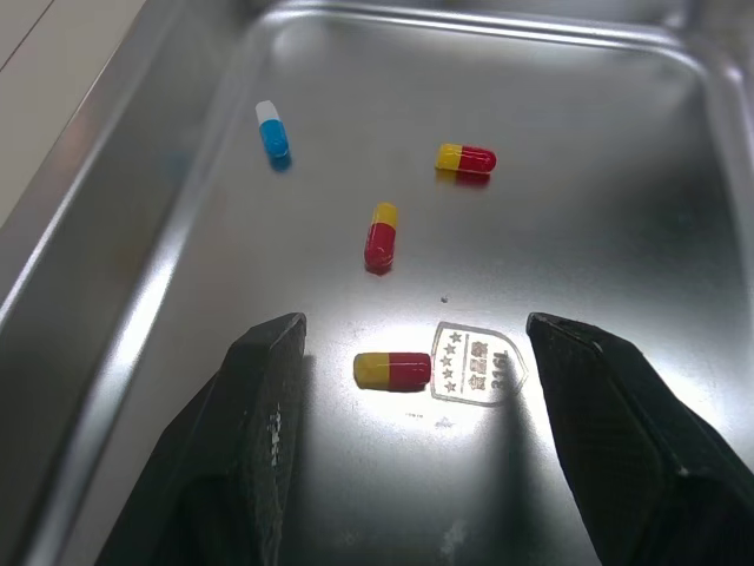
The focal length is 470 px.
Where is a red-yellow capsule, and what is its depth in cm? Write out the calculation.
Position in the image: (396, 370)
Opposite edges: (354, 372), (430, 372)
Size in the image = 430 - 354 = 76 px
Physical size ≈ 1.8 cm
Depth = focal length × physical size / size in the image = 470 × 1.8 / 76 = 11.1 cm
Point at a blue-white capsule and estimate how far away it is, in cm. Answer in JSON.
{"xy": [271, 126], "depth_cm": 13.9}
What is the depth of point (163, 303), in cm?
11.9
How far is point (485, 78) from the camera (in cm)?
15.8
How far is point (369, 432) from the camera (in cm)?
10.4
